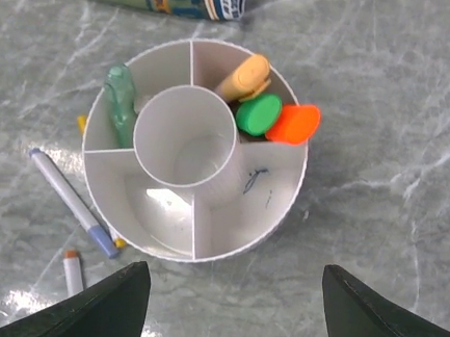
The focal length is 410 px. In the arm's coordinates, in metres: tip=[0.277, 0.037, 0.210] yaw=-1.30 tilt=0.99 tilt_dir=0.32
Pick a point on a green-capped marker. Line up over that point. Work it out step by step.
Green-capped marker: pixel (259, 113)
Spot straight below the gripper: (263, 270)
Offset right in the picture ≈ 0.005 m
Offset up in the picture ≈ 0.090 m
Picture right, in the arm's axes = (cos(yaw), sin(yaw)) = (cos(-1.30), sin(-1.30)) = (0.267, -0.964)
Picture up, in the arm's axes = (-sin(yaw), cos(yaw)) = (0.964, 0.267)
Move = offset right × picture right + offset up × picture up = 0.005 × (0.267, -0.964) + 0.090 × (0.964, 0.267) = (0.088, 0.019) m
Target = tip + move = (0.277, 0.037) + (0.088, 0.019) = (0.365, 0.056) m
Distance to move = √(0.088² + 0.019²) = 0.090 m
Lined up before moving (within 0.02 m)? 0.090 ≥ 0.02, so no
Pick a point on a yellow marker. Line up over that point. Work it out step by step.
Yellow marker: pixel (242, 77)
Spot straight below the gripper: (263, 270)
Offset right in the picture ≈ -0.003 m
Offset up in the picture ≈ 0.107 m
Picture right, in the arm's axes = (cos(yaw), sin(yaw)) = (cos(-1.30), sin(-1.30)) = (0.267, -0.964)
Picture up, in the arm's axes = (-sin(yaw), cos(yaw)) = (0.964, 0.267)
Move = offset right × picture right + offset up × picture up = -0.003 × (0.267, -0.964) + 0.107 × (0.964, 0.267) = (0.102, 0.031) m
Target = tip + move = (0.277, 0.037) + (0.102, 0.031) = (0.379, 0.068) m
Distance to move = √(0.102² + 0.031²) = 0.107 m
Lined up before moving (within 0.02 m)? 0.107 ≥ 0.02, so no
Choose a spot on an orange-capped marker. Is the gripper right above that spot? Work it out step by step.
Orange-capped marker: pixel (293, 123)
Spot straight below the gripper: (263, 270)
Offset right in the picture ≈ 0.026 m
Offset up in the picture ≈ 0.085 m
Picture right, in the arm's axes = (cos(yaw), sin(yaw)) = (cos(-1.30), sin(-1.30)) = (0.267, -0.964)
Picture up, in the arm's axes = (-sin(yaw), cos(yaw)) = (0.964, 0.267)
Move = offset right × picture right + offset up × picture up = 0.026 × (0.267, -0.964) + 0.085 × (0.964, 0.267) = (0.089, -0.002) m
Target = tip + move = (0.277, 0.037) + (0.089, -0.002) = (0.366, 0.035) m
Distance to move = √(0.089² + (-0.002)²) = 0.089 m
Lined up (within 0.02 m)? 0.089 ≥ 0.02, so no
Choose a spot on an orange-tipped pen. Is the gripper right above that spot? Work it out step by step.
Orange-tipped pen: pixel (72, 271)
Spot straight below the gripper: (263, 270)
Offset right in the picture ≈ -0.165 m
Offset up in the picture ≈ -0.001 m
Picture right, in the arm's axes = (cos(yaw), sin(yaw)) = (cos(-1.30), sin(-1.30)) = (0.267, -0.964)
Picture up, in the arm's axes = (-sin(yaw), cos(yaw)) = (0.964, 0.267)
Move = offset right × picture right + offset up × picture up = -0.165 × (0.267, -0.964) + (-0.001) × (0.964, 0.267) = (-0.045, 0.159) m
Target = tip + move = (0.277, 0.037) + (-0.045, 0.159) = (0.232, 0.196) m
Distance to move = √((-0.045)² + 0.159²) = 0.165 m
Lined up (within 0.02 m)? 0.165 ≥ 0.02, so no
